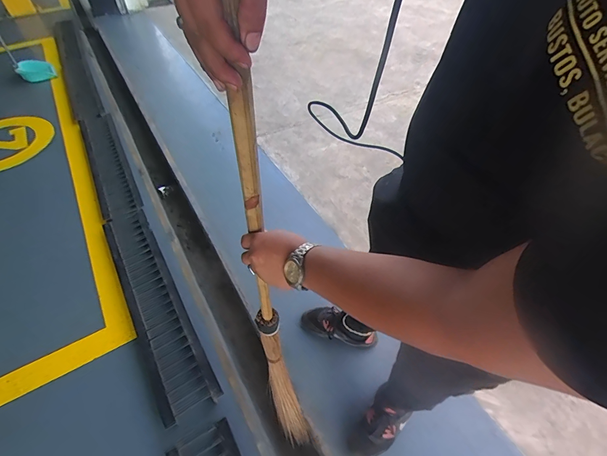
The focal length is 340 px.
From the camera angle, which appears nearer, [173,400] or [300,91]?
[173,400]

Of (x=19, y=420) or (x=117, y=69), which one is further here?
(x=117, y=69)

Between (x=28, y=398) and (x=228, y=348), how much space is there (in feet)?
2.190

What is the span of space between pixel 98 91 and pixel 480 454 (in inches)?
101.06

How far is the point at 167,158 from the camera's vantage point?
192.1 cm

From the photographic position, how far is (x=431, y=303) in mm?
278

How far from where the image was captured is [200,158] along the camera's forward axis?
189.2 centimetres

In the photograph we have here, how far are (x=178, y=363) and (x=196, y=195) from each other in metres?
0.803

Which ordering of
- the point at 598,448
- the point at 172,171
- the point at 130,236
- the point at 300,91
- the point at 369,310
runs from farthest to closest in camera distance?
the point at 300,91 > the point at 172,171 > the point at 130,236 > the point at 598,448 > the point at 369,310

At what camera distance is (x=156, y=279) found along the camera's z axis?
4.472 feet

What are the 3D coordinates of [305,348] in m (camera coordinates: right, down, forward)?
(0.008, 0.432, 1.206)

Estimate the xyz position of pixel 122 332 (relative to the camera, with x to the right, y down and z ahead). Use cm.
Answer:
(-67.2, 38.7, 124.5)

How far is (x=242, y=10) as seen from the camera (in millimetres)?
268

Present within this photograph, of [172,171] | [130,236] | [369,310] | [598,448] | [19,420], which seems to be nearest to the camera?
[369,310]

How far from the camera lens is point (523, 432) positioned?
40.38 inches

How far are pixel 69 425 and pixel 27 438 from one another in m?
0.117

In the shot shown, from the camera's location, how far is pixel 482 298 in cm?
24.4

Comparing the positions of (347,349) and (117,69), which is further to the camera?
(117,69)

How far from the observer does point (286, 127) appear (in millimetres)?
2003

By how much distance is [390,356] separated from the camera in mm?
1100

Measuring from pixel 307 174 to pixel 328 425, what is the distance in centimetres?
112.3

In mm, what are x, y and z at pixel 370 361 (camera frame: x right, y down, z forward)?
(224, 447, 1118)

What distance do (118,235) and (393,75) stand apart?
203.6cm
